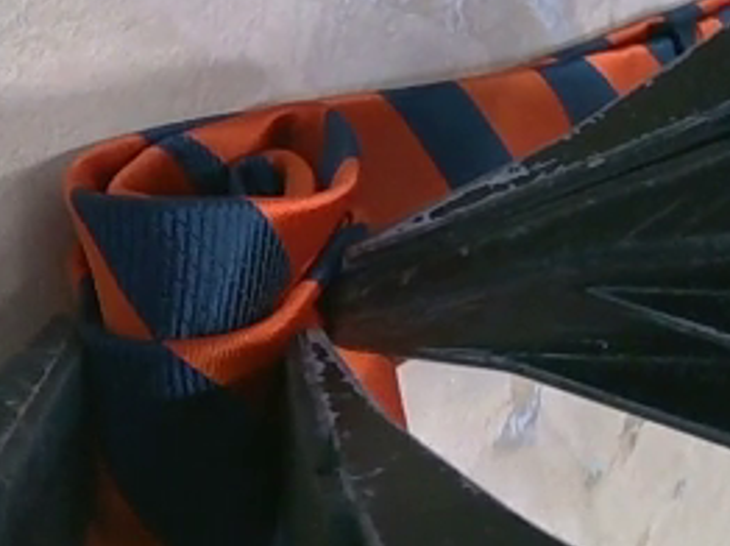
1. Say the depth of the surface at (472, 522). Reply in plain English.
Approximately 8 centimeters.
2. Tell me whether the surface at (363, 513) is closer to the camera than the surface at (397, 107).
Yes
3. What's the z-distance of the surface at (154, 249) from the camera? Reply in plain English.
Its depth is about 12 centimeters.
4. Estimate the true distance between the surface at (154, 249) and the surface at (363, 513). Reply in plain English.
It comes to 5 centimeters.
